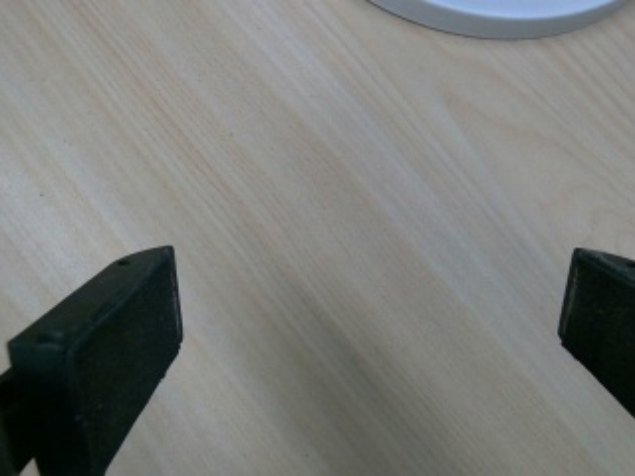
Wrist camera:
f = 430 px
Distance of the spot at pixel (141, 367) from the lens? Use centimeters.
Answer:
Around 7.7 centimeters
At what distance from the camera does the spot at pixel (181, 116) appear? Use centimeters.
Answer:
Around 16.4 centimeters
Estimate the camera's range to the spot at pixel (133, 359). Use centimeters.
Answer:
Around 7.4 centimeters
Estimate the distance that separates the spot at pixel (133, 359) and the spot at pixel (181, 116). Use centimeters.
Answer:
Around 11.3 centimeters
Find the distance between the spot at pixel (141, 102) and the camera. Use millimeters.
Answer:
Around 164 millimeters
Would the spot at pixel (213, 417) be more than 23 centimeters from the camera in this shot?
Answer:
Nope
